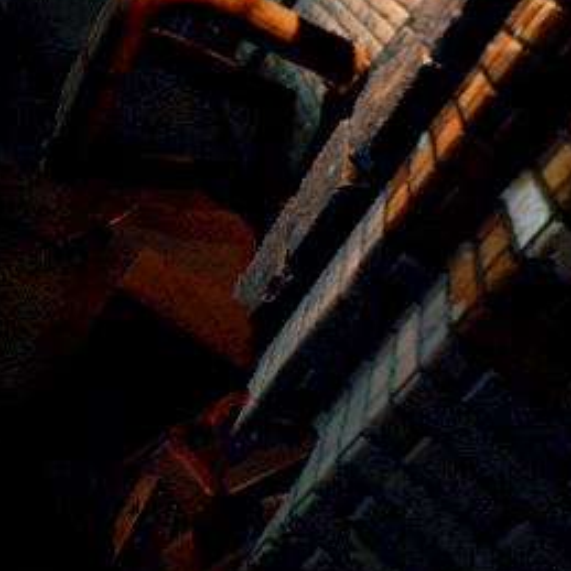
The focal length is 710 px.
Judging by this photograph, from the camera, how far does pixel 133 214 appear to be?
3.62 meters

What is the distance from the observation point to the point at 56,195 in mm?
3509

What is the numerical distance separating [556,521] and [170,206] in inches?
107

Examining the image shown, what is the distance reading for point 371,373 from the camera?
1734 mm

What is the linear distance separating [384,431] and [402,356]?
167 mm

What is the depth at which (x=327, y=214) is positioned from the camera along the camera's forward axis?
2.21 metres

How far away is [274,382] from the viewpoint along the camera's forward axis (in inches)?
73.6

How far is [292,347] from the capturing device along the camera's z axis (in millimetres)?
1876

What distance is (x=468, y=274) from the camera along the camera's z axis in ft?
4.99

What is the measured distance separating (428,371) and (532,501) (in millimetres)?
273

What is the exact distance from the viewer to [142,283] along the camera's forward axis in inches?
87.6

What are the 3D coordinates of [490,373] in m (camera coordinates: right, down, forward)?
(0.34, 0.15, 1.41)

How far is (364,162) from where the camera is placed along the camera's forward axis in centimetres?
217

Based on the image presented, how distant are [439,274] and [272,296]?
784 millimetres

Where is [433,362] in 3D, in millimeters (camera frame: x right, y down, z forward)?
(255, 135, 1443)

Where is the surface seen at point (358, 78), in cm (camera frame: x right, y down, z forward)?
(33, -103, 356)
